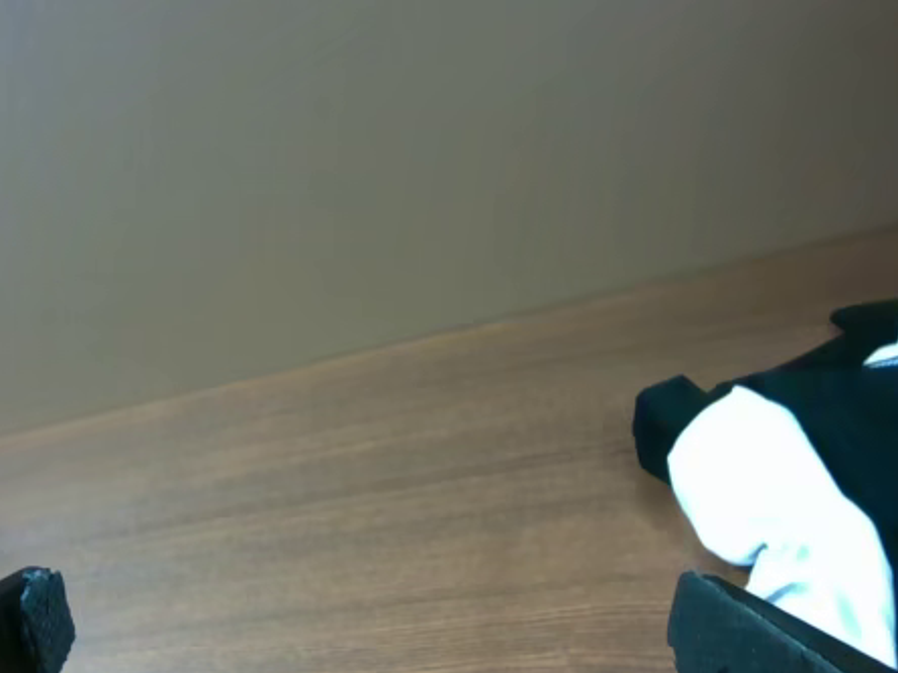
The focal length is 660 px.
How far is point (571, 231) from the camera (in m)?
0.570
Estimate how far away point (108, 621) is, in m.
0.405
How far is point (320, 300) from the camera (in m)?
0.628
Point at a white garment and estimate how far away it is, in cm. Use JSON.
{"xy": [773, 516], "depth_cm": 27.7}
